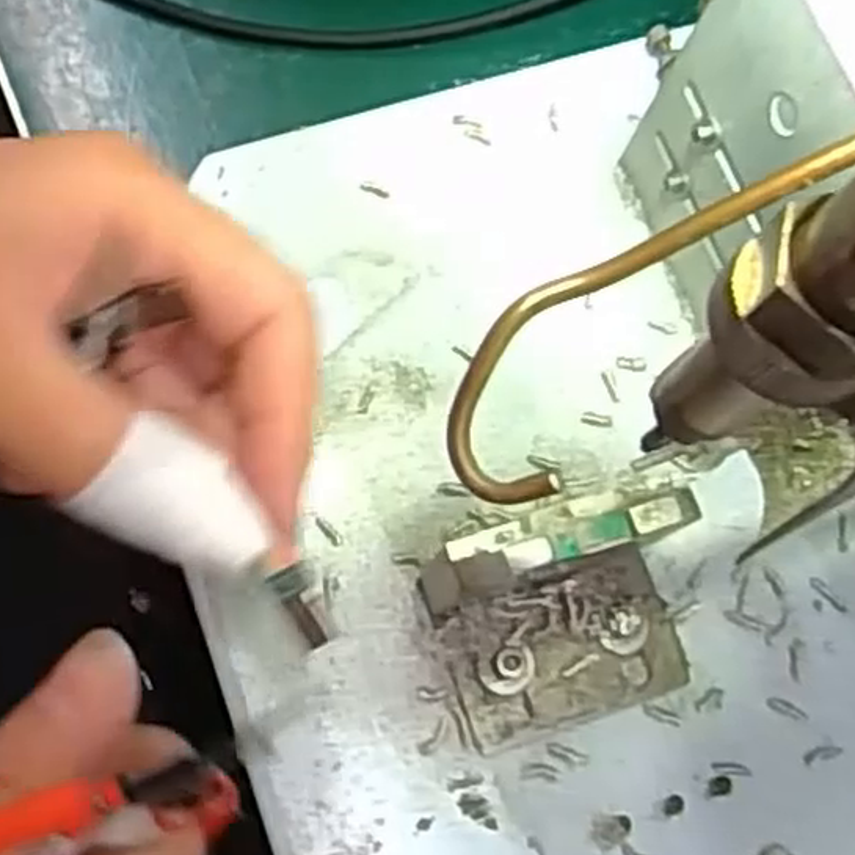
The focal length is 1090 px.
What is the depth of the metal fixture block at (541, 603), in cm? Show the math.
Edge pixels: (422, 603), (700, 516)
Real size ≈ 5.9 cm
Size in the image = √((700 - 422)² + (603 - 516)²) = 291 px
Distance = focal length × real size / size in the image = 1090 × 5.9 / 291 = 22.1 cm
